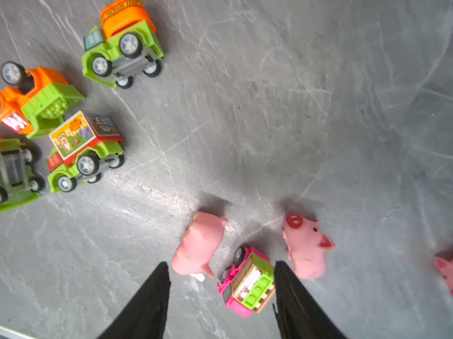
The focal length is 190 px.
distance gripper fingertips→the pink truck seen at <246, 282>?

Around 5.5 cm.

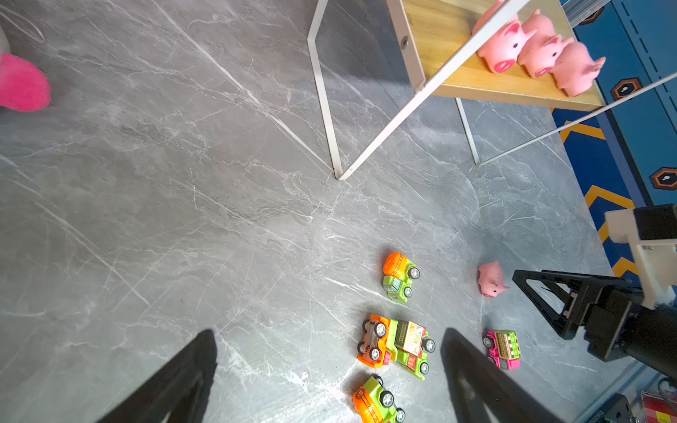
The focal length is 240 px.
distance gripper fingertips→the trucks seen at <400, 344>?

Around 20.4 cm.

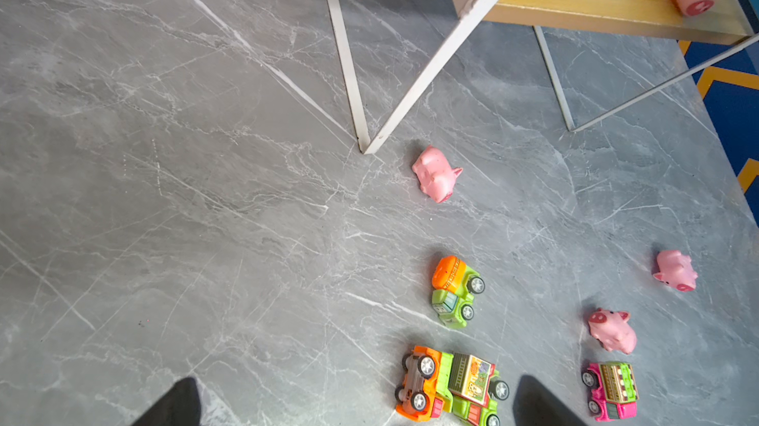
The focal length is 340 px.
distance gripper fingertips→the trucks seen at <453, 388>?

Around 19.8 cm.

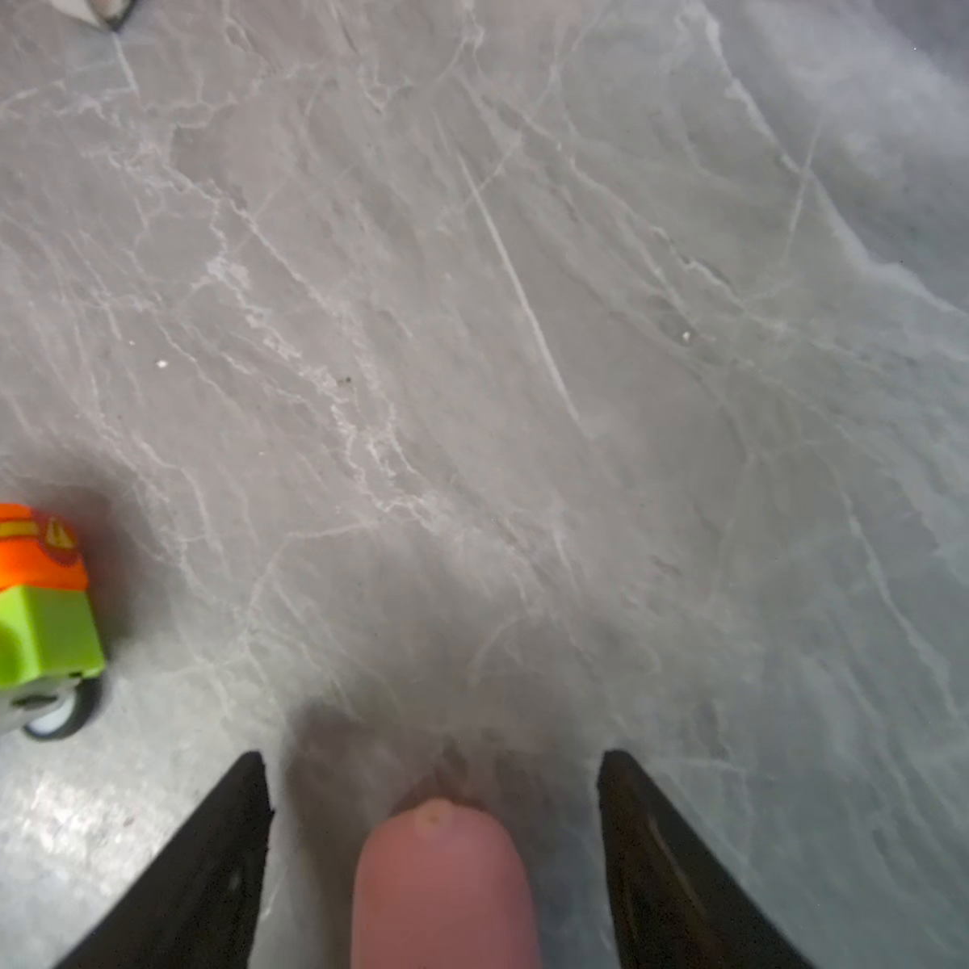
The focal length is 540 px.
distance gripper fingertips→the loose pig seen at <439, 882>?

Around 1.6 cm.

